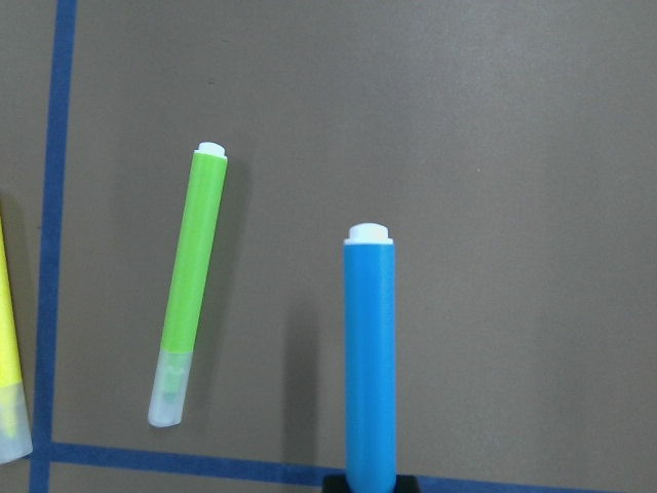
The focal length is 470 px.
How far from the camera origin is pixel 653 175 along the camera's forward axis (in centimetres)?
22.2

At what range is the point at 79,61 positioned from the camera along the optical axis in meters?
0.225

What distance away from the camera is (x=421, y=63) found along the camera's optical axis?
0.224 m

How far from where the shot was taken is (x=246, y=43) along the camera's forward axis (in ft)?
0.737

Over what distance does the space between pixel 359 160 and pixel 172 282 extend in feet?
0.343

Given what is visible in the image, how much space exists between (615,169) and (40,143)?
0.273 meters

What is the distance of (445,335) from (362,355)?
102 millimetres

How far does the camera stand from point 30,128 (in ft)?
0.739

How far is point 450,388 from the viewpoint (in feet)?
0.735

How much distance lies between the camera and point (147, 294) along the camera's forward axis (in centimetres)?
22.5

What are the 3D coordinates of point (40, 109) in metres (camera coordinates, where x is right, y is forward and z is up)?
(-0.138, 0.225, 0.065)

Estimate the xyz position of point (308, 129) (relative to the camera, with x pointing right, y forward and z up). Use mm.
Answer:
(-10, 224, 54)

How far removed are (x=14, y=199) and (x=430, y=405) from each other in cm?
22.1

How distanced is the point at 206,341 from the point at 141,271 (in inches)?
1.79

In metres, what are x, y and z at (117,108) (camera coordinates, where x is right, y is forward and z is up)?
(-0.100, 0.225, 0.065)

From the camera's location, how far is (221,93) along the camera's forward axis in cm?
22.5

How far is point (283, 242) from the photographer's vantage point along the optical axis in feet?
0.736

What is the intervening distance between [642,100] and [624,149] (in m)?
0.025
